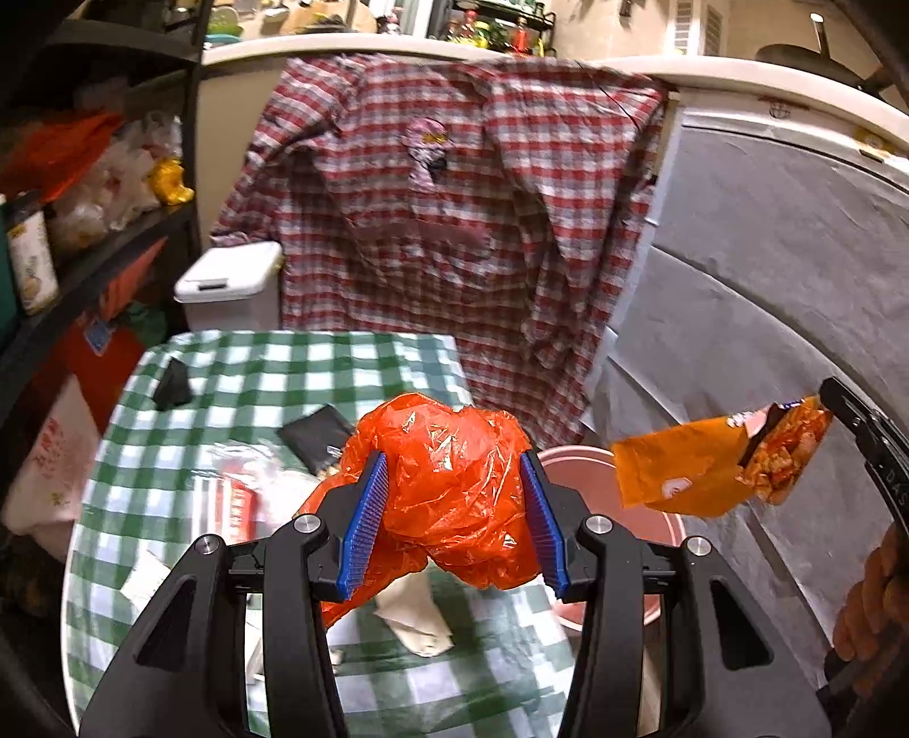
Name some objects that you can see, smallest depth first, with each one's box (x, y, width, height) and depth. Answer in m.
- crumpled white tissue: [375, 569, 78, 88]; 0.203 m
- clear plastic packaging: [191, 441, 127, 103]; 0.246 m
- black plastic scrap: [152, 359, 41, 53]; 0.312 m
- black wallet: [277, 405, 76, 74]; 0.339 m
- pink plastic basin: [539, 446, 146, 185]; 0.441 m
- white plastic bin: [175, 241, 107, 90]; 0.518 m
- red plaid shirt: [212, 55, 453, 392]; 0.586 m

